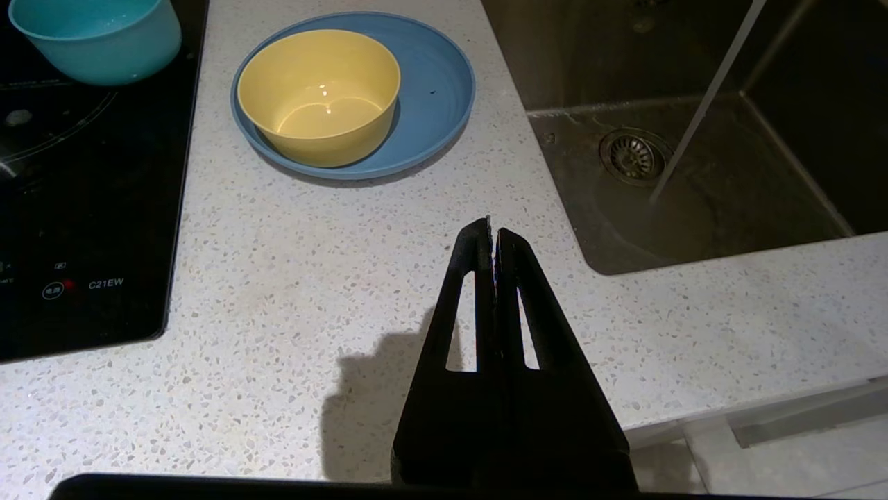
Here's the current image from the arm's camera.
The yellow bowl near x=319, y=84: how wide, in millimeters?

122

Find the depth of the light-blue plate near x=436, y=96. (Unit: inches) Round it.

15

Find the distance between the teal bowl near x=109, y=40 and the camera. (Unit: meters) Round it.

0.34

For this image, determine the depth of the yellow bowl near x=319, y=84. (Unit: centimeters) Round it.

37

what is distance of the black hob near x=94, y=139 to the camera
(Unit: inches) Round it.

14

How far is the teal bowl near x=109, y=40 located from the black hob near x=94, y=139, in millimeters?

76

